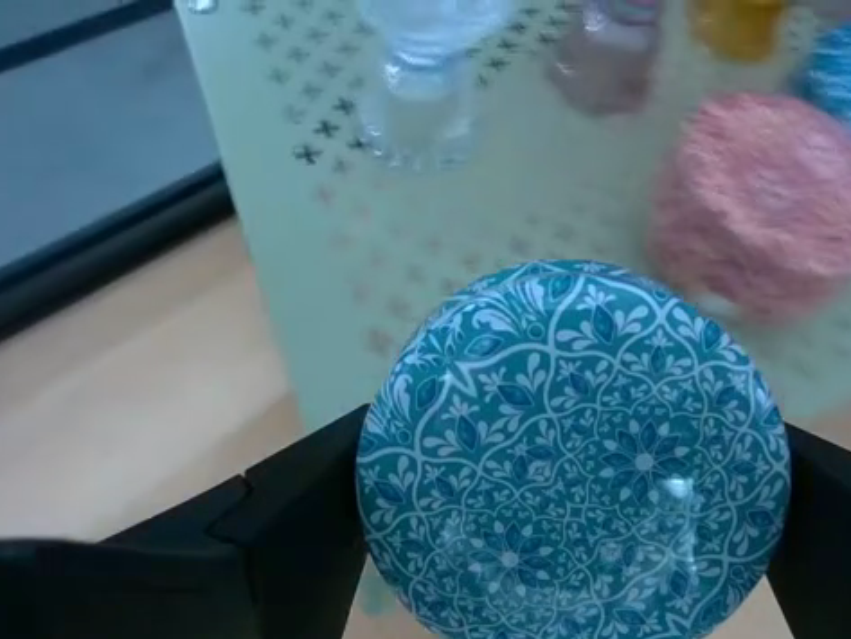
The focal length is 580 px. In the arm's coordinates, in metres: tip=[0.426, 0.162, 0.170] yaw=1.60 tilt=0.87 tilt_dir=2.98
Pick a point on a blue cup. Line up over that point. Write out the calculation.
Blue cup: at (573, 456)
Spot straight below the gripper: (555, 431)
Error right in the image ≈ -0.006 m, after correcting for the viewing angle (in raw pixels, the point is right of the landing spot)
Error up in the image ≈ -0.013 m
Image right, in the arm's axes = (cos(yaw), sin(yaw)) = (cos(1.60), sin(1.60)) = (-0.029, 1.000)
Image up, in the arm's axes = (-sin(yaw), cos(yaw)) = (-1.000, -0.029)
Move = error right × image right + error up × image up = -0.006 × (-0.029, 1.000) + (-0.013) × (-1.000, -0.029) = (0.013, -0.006) m
Goal = tip + move = (0.426, 0.162) + (0.013, -0.006) = (0.439, 0.156) m
Distance to move = √(0.013² + (-0.006)²) = 0.014 m
Lined up before moving (within 0.02 m)? 0.014 < 0.02, so yes
